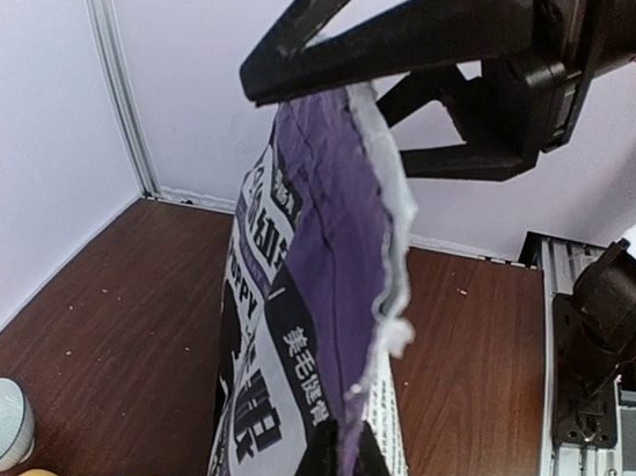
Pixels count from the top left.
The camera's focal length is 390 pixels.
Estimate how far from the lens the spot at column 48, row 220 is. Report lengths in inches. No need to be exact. 22 in.
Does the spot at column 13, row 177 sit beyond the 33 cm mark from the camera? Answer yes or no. Yes.
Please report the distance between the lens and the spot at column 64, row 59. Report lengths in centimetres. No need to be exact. 51 cm.
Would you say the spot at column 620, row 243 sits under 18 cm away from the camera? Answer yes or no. No.
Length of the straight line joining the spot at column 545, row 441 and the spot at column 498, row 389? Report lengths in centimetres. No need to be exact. 7 cm.
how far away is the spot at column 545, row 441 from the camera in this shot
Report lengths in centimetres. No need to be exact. 29 cm.
